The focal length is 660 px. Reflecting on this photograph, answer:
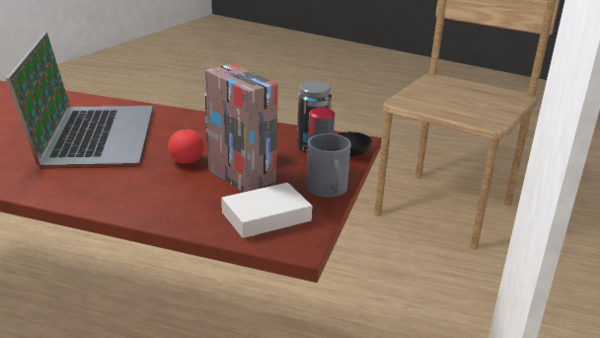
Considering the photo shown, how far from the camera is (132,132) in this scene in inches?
60.01

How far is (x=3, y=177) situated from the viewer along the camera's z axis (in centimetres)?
133.7

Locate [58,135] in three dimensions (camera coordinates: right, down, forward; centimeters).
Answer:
(-56.2, -7.7, 149.7)

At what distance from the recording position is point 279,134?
1569 mm

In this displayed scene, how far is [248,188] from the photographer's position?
1.295m

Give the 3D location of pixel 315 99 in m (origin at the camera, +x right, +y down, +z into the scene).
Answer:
(0.032, -0.150, 1.423)

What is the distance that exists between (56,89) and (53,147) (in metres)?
0.194

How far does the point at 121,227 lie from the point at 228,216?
198mm

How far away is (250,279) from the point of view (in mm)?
2174

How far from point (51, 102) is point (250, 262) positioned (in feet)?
2.295

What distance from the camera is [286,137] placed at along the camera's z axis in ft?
5.103

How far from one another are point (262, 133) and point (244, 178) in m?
0.101

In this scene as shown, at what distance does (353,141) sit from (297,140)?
131mm

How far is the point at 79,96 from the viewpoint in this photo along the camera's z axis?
175.1 centimetres

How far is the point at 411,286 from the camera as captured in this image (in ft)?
7.153

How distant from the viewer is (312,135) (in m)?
1.360

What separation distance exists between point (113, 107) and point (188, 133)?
36.9 centimetres

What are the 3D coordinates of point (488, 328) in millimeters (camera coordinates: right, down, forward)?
(567, 480, 2012)
